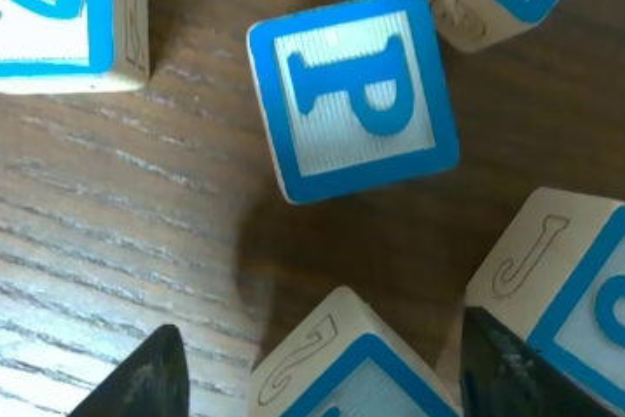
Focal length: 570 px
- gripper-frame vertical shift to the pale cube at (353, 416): 6 millimeters down.
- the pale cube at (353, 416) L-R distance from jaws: 8 millimeters right.
